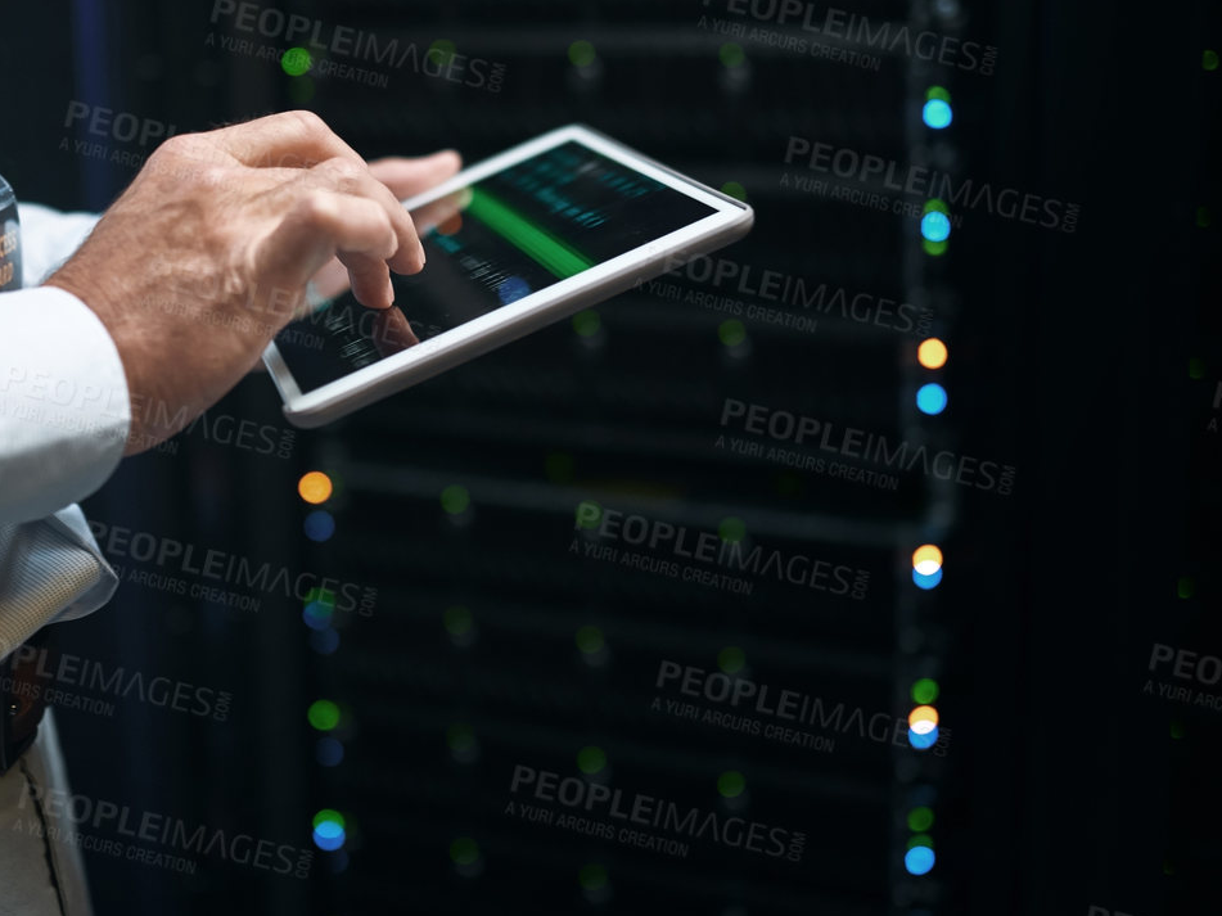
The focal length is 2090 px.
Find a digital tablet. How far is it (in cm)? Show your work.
Position in the image: (500, 265)
Edges: (273, 380), (688, 176)
Apparent size = √((688 - 273)² + (380 - 176)²) = 462 px
Actual size ≈ 20.2 cm
Distance from the camera = focal length · actual size / apparent size = 2090 · 20.2 / 462 = 91.4 cm
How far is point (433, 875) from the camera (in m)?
1.321
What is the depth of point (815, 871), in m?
1.196
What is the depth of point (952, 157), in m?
1.074
